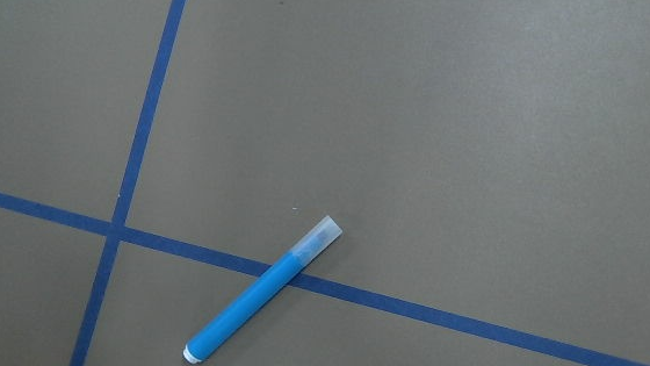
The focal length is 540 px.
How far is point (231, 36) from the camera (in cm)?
38.2
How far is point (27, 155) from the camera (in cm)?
38.5
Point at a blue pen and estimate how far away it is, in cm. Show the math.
Position in the image: (326, 231)
Opposite edges: (187, 359), (334, 222)
Apparent span = sqrt((334 - 187)^2 + (359 - 222)^2) = 201 px
Actual span ≈ 13.1 cm
Distance = focal length * actual span / apparent span = 540 * 13.1 / 201 = 35.2 cm
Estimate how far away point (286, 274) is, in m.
0.352
